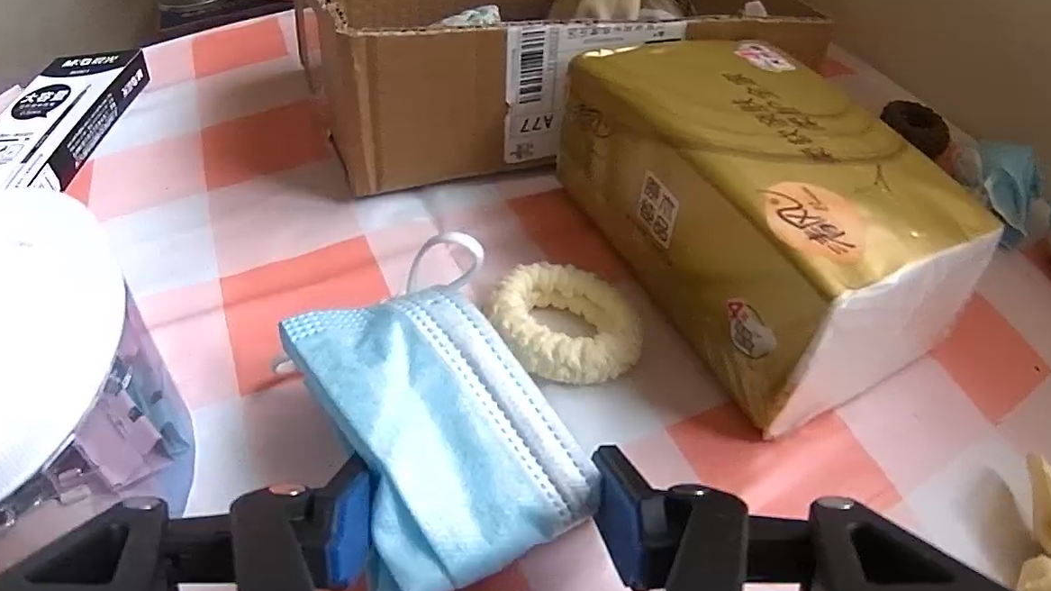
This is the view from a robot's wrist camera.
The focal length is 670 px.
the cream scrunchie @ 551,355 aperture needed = 4.7 cm
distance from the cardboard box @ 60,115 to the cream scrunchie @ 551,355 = 26.7 cm
